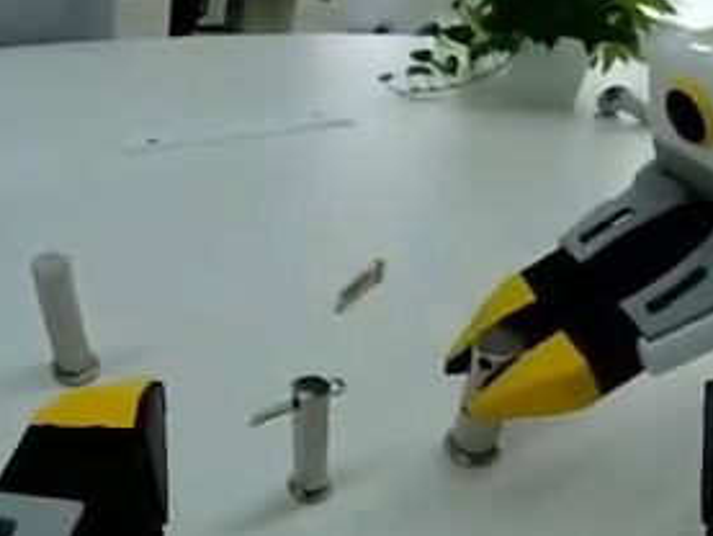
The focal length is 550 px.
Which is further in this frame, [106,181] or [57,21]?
[57,21]

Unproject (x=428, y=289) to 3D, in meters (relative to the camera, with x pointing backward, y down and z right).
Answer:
(-0.364, 0.015, 0.048)

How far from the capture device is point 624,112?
870 mm

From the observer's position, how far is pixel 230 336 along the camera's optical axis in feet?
0.989

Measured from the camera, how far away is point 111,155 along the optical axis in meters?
0.485

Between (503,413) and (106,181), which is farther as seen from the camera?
(106,181)

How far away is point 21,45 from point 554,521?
1.147m

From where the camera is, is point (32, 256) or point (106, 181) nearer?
point (32, 256)

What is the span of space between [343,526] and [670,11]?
0.872 m

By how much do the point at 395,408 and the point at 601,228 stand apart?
0.132 metres

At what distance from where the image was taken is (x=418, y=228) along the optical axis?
43.7cm

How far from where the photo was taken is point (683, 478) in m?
0.226

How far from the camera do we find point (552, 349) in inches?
7.39

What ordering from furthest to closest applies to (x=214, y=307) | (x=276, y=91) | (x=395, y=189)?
(x=276, y=91) → (x=395, y=189) → (x=214, y=307)

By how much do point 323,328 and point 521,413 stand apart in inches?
5.92

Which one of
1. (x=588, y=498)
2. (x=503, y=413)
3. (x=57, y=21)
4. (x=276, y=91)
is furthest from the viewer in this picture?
(x=57, y=21)

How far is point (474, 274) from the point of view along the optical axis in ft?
1.269

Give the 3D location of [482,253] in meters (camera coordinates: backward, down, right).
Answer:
(-0.413, -0.010, 0.097)

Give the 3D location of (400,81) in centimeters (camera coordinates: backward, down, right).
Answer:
(-89.0, -31.7, 7.3)

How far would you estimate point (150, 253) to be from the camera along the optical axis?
14.11 inches

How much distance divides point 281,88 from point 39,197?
0.447m

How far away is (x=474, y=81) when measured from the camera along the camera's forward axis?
0.913m

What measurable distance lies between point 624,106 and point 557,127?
0.676ft
